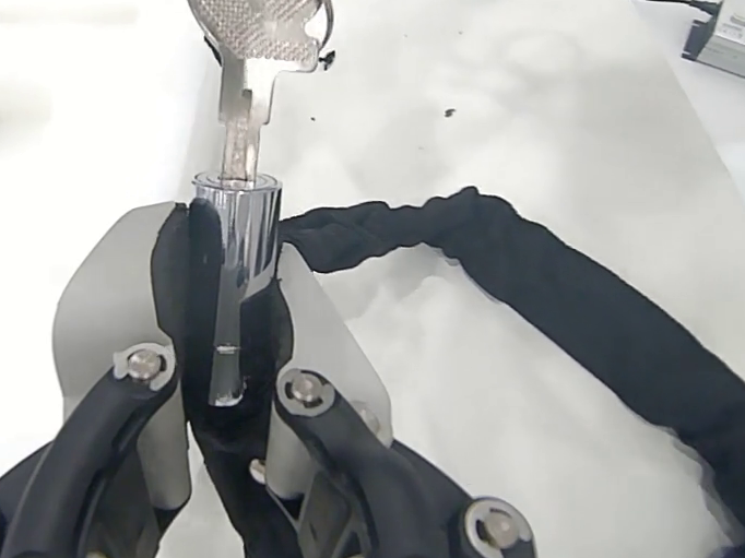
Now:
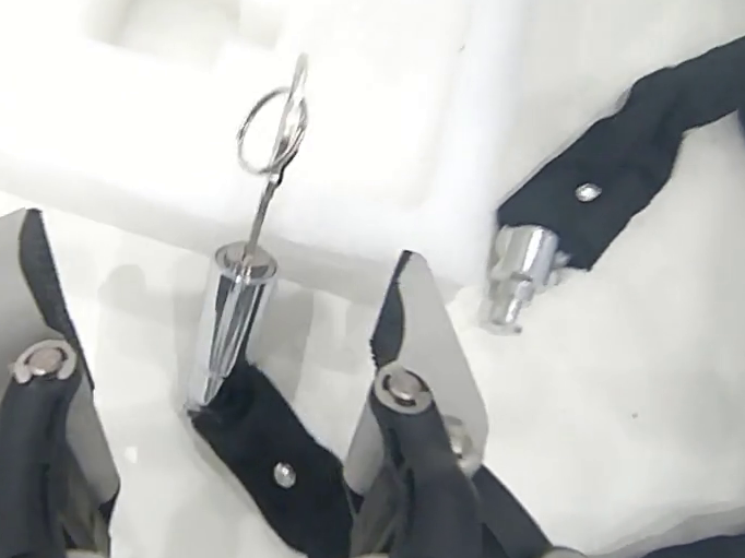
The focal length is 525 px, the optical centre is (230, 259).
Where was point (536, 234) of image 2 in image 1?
hidden
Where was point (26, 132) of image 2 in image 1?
out of view
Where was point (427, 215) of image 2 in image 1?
hidden
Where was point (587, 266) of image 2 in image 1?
hidden
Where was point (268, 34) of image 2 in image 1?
out of view
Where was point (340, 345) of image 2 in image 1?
out of view
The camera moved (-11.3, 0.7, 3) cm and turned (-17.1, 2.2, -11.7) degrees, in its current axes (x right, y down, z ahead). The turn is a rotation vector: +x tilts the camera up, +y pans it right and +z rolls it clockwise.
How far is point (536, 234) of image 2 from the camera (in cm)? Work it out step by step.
Same point in image 1: hidden, so can't triangulate
Depth: about 16.8 cm
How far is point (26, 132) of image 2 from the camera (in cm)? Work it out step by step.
Same point in image 1: out of view, so can't triangulate
Depth: about 14.3 cm
